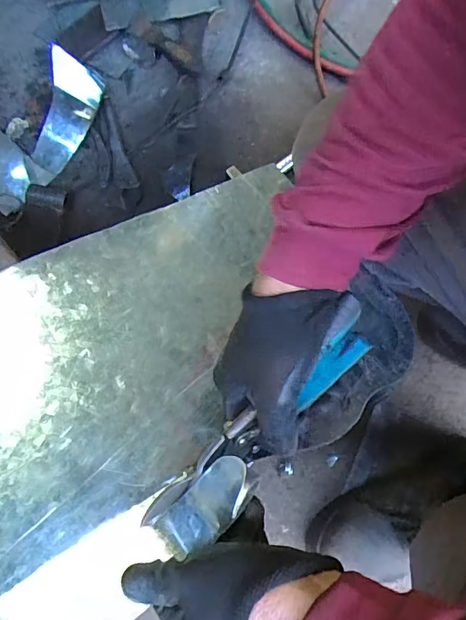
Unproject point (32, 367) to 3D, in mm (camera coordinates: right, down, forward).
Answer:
(-170, 49, 378)

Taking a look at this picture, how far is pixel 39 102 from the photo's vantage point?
758 millimetres

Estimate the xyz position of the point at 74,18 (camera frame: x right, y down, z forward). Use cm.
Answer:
(-27.8, -51.1, 78.1)

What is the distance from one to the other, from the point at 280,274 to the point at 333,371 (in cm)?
12.8

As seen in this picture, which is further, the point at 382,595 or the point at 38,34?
the point at 38,34

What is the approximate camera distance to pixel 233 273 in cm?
47.9

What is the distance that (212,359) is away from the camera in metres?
0.424

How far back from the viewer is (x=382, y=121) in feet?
0.850

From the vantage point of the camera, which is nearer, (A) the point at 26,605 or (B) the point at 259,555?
(B) the point at 259,555

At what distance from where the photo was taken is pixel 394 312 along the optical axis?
0.503m

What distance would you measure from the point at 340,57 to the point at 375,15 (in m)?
0.173

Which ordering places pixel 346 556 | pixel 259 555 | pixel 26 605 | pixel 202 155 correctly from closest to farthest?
pixel 259 555 → pixel 26 605 → pixel 346 556 → pixel 202 155

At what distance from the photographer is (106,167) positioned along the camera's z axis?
2.381 feet

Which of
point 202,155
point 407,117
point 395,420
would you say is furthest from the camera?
point 202,155

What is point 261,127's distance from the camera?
0.778m

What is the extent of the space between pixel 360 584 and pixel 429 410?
47.4 cm

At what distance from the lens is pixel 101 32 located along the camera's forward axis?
2.551 ft

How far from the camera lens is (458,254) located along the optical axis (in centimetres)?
37.3

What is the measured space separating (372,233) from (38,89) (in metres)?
0.717

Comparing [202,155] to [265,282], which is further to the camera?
[202,155]

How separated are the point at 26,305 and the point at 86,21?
0.634m

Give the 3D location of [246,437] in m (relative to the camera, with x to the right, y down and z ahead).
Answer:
(0.011, 0.097, 0.340)

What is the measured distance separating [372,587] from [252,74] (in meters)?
0.790
